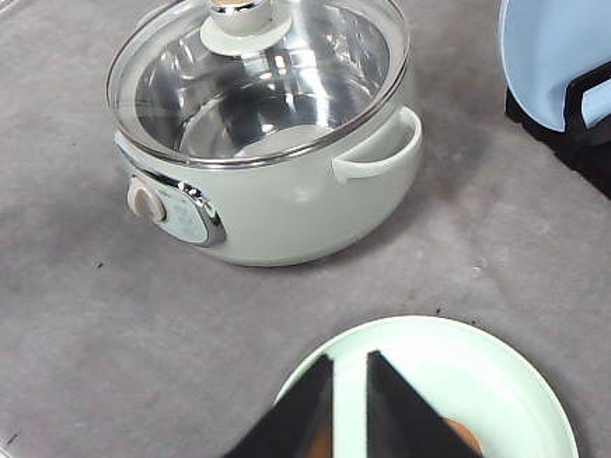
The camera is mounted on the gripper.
(1) I'd like to know which is nearer the camera: the surface at x=390, y=413 or the surface at x=415, y=282.
Solution: surface at x=390, y=413
(2) Farther one, the surface at x=300, y=383 or the surface at x=114, y=352?
Solution: surface at x=114, y=352
(3) How far is the surface at x=196, y=350 from me, looking through this camera, in millimeters? Just the number.
Solution: 501
(4) please estimate depth for the surface at x=443, y=247
Report lengths in millimeters. Just the number.
Solution: 518
